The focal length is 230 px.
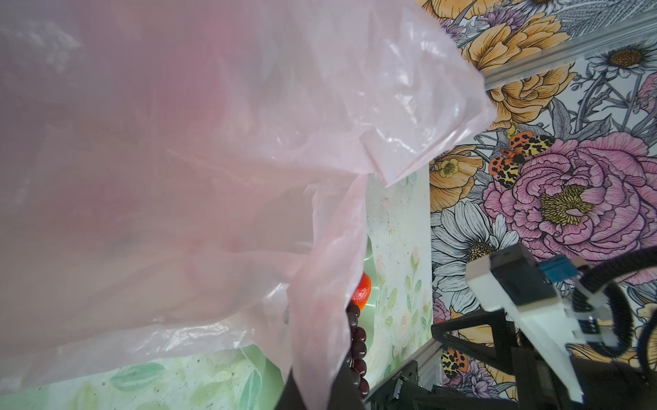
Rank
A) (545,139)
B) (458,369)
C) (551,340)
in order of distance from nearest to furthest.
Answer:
(551,340)
(545,139)
(458,369)

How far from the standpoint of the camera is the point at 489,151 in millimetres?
703

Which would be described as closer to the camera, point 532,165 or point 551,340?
point 551,340

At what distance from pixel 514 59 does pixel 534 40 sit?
6.7 centimetres

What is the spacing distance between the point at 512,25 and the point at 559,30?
0.12 metres

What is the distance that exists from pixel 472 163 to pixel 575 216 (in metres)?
0.26

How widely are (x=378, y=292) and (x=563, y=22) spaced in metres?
0.72

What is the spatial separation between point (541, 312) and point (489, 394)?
2.383 ft

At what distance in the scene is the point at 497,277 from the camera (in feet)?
0.55

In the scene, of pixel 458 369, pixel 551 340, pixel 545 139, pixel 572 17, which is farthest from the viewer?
pixel 458 369

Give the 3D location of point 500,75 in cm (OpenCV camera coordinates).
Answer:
(53.9, -34.1, 68.9)

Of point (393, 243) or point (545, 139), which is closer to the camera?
point (393, 243)

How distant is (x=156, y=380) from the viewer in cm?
20.7

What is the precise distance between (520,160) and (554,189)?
104 mm

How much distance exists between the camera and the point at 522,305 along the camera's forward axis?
167 mm

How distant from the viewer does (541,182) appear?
2.025 feet

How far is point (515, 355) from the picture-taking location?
18.7 cm

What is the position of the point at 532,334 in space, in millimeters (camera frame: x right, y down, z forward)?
(156, 94, 168)

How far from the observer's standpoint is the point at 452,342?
0.871 ft

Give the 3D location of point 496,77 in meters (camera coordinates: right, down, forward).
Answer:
(0.533, -0.341, 0.697)

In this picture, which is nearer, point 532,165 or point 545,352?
point 545,352

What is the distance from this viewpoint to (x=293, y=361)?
72 millimetres

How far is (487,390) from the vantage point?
25.64 inches
